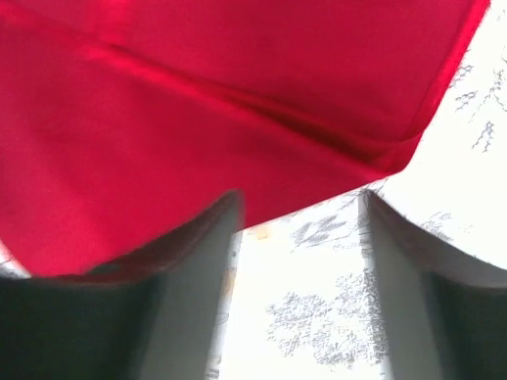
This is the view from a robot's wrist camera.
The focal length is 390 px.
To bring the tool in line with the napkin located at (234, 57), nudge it left.
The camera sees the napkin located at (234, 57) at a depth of 8 inches.
